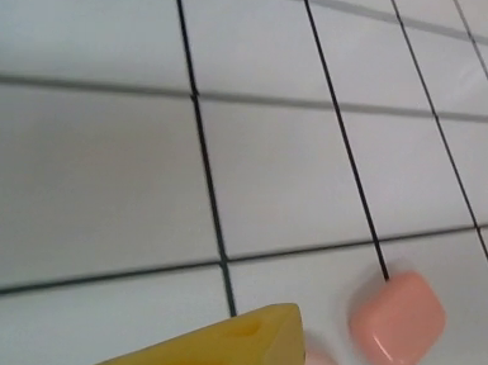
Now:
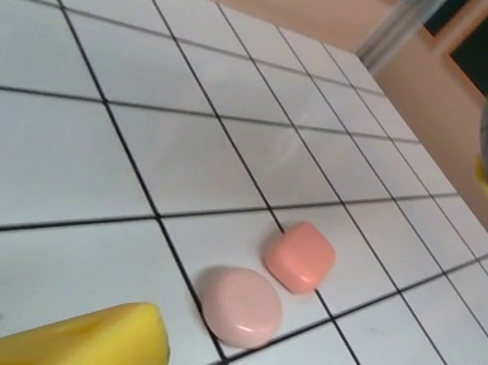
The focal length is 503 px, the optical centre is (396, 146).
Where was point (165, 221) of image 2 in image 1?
[232, 267]
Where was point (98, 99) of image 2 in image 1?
[187, 93]
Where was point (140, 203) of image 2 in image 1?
[205, 242]
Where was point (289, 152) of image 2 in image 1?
[421, 155]
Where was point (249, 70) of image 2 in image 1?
[393, 35]
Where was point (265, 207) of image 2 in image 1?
[371, 239]
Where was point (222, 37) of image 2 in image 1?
out of view
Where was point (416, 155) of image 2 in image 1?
out of view
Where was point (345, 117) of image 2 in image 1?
out of view
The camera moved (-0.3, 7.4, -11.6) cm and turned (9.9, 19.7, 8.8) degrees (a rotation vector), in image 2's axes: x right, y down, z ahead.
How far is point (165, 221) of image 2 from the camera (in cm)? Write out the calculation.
In image 1: (232, 267)
Lens distortion: small
With the camera's turn undone = (232, 267) rotated by (-9.9, -19.7, -8.8) degrees = (21, 447)
Disparity in y = 447 - 221 = 226 px
Pixels from centre = 447 - 146 = 301 px
Depth = (focal length · move down - pixels from centre · move ahead) / disparity = (503 · 7.4 - 301 · (-11.6)) / 226 = (3722.2 - (-3491.6)) / 226 = 7213.8 / 226 = 31.9 cm
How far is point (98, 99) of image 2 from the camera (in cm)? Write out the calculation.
In image 1: (187, 93)
Lens distortion: small
With the camera's turn undone = (187, 93) rotated by (-9.9, -19.7, -8.8) degrees = (-62, 235)
Disparity in x = -62 - 98 = -160 px
Pixels from centre = -62 - 396 = -458 px
Depth = (focal length · move right - pixels from centre · move ahead) / disparity = (503 · (-0.3) - (-458) · (-11.6)) / (-160) = (-150.9 - 5312.8) / (-160) = -5463.7 / (-160) = 34.1 cm
